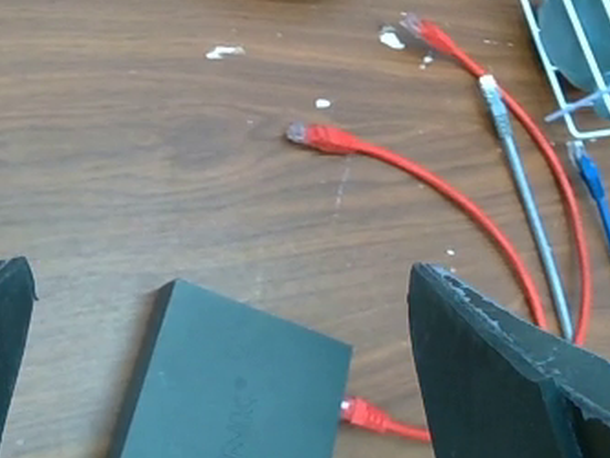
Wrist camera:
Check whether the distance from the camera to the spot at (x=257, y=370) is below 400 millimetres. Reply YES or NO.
YES

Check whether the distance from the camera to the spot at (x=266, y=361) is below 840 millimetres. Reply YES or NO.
YES

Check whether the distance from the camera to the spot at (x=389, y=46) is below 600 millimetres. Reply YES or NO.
YES

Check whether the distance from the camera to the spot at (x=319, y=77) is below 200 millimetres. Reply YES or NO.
NO

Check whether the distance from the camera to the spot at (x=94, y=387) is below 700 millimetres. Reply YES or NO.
YES

